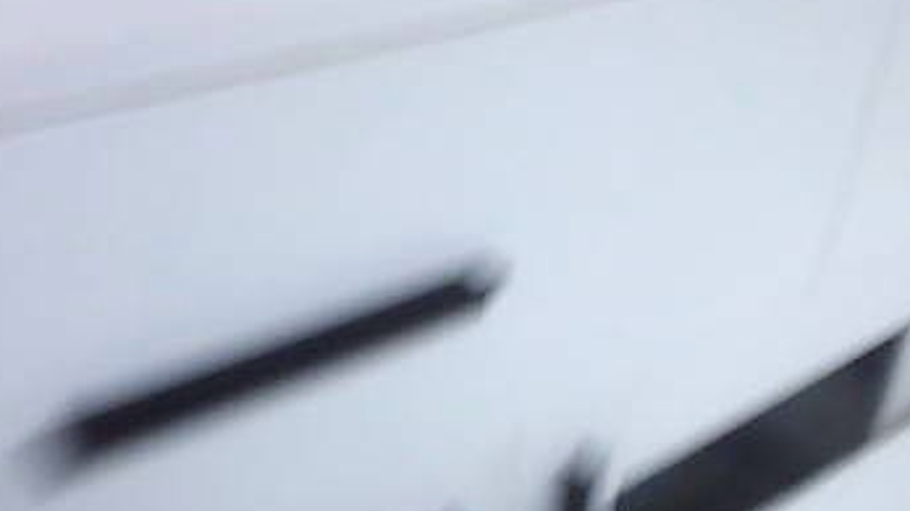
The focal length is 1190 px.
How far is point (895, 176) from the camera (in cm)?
58.9
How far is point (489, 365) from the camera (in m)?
0.45
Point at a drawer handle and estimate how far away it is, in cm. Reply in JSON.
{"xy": [106, 428], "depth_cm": 32.3}
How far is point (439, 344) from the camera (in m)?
0.42
